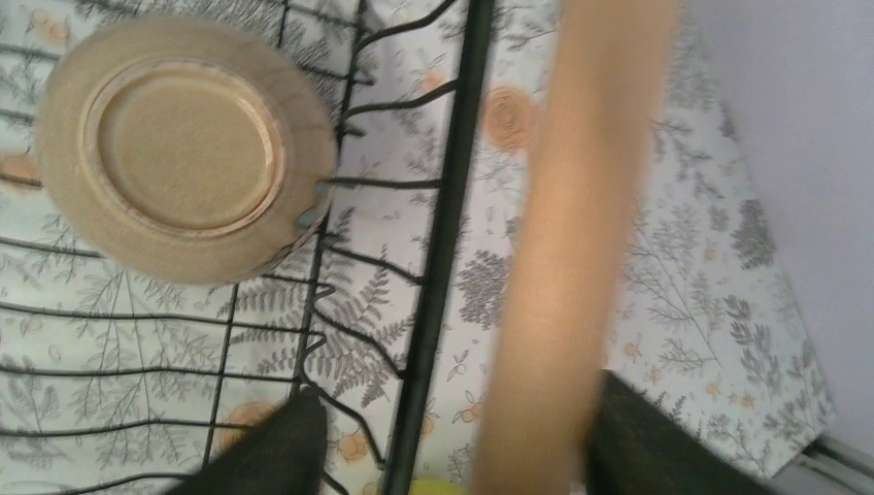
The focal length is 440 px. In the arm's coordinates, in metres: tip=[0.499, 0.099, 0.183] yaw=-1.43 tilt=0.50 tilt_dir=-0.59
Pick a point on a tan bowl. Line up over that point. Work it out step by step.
Tan bowl: pixel (187, 146)
Where the gripper would land: (447, 408)
Error right in the image ≈ -0.063 m
Error up in the image ≈ 0.066 m
Image right, in the arm's axes = (cos(yaw), sin(yaw)) = (cos(-1.43), sin(-1.43)) = (0.140, -0.990)
Image up, in the arm's axes = (-sin(yaw), cos(yaw)) = (0.990, 0.140)
Move = error right × image right + error up × image up = -0.063 × (0.140, -0.990) + 0.066 × (0.990, 0.140) = (0.057, 0.072) m
Goal = tip + move = (0.499, 0.099) + (0.057, 0.072) = (0.556, 0.171) m
Length of the move = √(0.057² + 0.072²) = 0.092 m
Lined up to begin with (within 0.02 m)? 0.092 ≥ 0.02, so no
